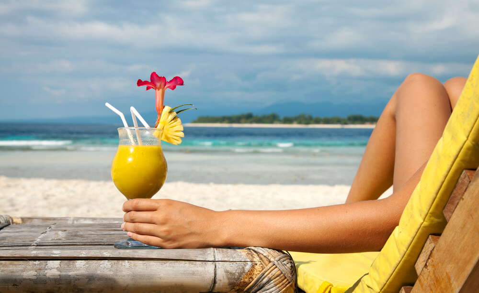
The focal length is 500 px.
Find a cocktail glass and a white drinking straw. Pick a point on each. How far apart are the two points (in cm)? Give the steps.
Cocktail glass: at (138, 169), depth ≈ 75.5 cm
White drinking straw: at (122, 119), depth ≈ 75.3 cm
Offset across the image ≈ 7.8 cm
Depth offset = 75.5 − 75.3 = 0.2 cm
Straight-line distance = √(offset across the image² + depth offset²) = √(7.8² + 0.2²) = 7.8 cm
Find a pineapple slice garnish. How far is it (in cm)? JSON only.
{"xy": [170, 126], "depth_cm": 74.2}
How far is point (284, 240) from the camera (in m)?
0.673
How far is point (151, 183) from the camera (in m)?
0.767
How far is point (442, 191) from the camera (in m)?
0.532
